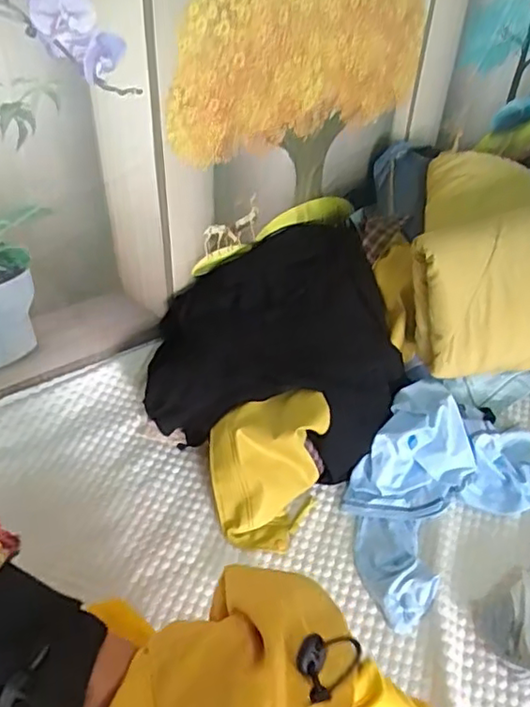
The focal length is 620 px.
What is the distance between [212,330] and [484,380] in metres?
0.531

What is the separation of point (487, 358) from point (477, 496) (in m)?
0.233

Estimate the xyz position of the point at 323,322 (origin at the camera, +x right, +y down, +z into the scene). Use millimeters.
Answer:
(105, -55, 1114)

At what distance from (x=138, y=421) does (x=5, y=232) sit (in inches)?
15.39

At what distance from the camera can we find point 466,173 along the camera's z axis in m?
1.095

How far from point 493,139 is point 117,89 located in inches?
35.62

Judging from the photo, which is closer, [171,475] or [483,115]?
[171,475]

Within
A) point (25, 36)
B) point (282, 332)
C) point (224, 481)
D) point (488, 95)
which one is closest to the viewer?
point (25, 36)

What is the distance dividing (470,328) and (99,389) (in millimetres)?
659

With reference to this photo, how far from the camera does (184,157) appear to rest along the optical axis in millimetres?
997

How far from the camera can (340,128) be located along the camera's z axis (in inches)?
44.05

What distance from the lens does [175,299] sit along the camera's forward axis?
1.165m

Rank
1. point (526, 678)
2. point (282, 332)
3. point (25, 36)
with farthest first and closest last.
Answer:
point (282, 332)
point (526, 678)
point (25, 36)

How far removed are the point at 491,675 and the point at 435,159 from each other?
0.852m

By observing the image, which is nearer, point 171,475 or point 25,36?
point 25,36

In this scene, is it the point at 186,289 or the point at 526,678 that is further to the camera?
the point at 186,289

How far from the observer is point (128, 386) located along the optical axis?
3.772ft

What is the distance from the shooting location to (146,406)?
106.7 cm

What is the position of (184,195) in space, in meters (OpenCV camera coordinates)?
(-0.134, -0.263, 1.043)

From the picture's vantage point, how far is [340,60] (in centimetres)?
103.0

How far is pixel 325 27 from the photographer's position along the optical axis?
967 mm

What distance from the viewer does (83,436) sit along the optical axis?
1084 mm

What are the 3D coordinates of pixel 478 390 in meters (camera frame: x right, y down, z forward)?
(0.413, 0.071, 1.180)
